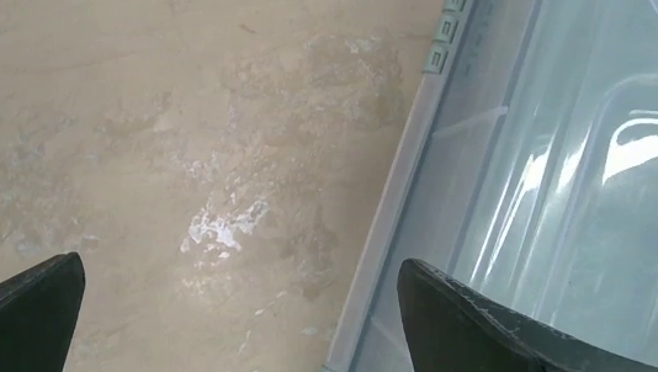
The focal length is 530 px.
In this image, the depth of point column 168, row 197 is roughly 16.7 inches.
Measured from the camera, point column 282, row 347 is 16.6 inches away.
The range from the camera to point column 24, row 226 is 16.4 inches.
